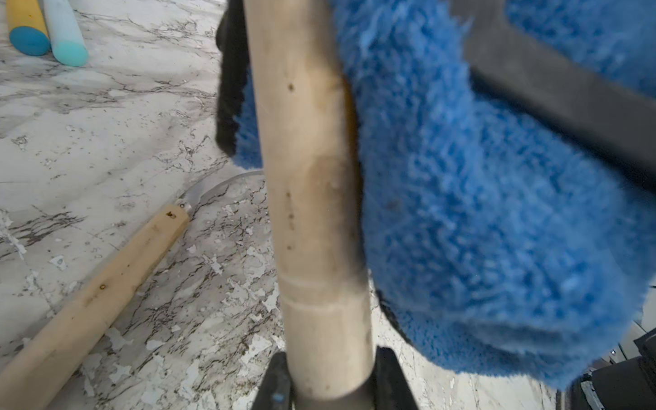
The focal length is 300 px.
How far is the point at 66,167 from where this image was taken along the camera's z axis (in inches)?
8.45

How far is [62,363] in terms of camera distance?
0.143 meters

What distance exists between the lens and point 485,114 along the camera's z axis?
0.050 meters

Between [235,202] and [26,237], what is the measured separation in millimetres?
135

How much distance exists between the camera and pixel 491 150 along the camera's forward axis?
5.1cm

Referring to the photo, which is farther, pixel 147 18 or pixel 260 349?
pixel 147 18

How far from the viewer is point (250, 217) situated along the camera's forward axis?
27.0cm

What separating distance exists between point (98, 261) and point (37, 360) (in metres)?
0.065

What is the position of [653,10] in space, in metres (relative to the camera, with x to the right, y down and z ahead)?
(0.056, -0.032, 0.053)

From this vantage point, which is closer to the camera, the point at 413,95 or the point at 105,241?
the point at 413,95

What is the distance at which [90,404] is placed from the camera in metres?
0.154

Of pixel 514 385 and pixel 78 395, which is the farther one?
pixel 514 385

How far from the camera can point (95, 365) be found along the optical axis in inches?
6.44

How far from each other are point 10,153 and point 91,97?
8.0cm

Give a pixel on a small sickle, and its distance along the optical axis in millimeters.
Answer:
(307, 148), 54 millimeters

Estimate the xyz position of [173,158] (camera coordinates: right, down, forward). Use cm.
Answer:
(-13.6, -3.9, 26.7)

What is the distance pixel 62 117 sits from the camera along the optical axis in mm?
235

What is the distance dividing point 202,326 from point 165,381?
1.33 inches

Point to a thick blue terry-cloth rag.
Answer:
[472, 197]
